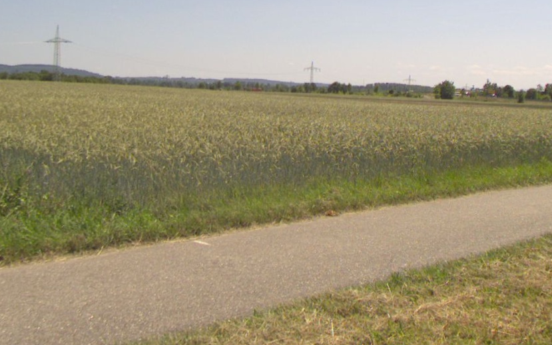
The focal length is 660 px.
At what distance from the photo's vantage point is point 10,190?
8657mm

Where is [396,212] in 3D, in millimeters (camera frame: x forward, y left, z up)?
(10605, -1880, -585)

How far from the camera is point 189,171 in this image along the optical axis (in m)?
9.83

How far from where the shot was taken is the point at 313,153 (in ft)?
46.7

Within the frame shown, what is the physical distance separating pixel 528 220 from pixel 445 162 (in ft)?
15.8

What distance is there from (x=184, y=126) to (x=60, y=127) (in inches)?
127

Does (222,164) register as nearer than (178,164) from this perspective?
No

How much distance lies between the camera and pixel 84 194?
33.0ft

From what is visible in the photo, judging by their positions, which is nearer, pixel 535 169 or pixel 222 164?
pixel 222 164

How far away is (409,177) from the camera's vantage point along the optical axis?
43.7 ft

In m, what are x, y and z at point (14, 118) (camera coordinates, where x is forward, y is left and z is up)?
(18.40, 7.45, 1.47)

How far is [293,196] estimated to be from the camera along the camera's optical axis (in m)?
10.7

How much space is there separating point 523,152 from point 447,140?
264 centimetres

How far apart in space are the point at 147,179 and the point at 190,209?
0.92 meters

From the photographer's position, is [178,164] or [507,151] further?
[507,151]

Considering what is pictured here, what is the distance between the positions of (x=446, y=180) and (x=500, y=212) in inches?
98.1

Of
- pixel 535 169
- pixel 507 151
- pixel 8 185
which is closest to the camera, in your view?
pixel 8 185

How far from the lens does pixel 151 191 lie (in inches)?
405

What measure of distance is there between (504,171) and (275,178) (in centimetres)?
656

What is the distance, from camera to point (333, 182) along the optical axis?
1181 centimetres

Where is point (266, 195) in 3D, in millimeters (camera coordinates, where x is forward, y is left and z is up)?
(10760, 157, -343)

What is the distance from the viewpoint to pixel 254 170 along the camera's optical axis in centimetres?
1098

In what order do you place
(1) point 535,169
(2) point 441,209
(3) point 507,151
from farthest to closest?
(3) point 507,151 → (1) point 535,169 → (2) point 441,209
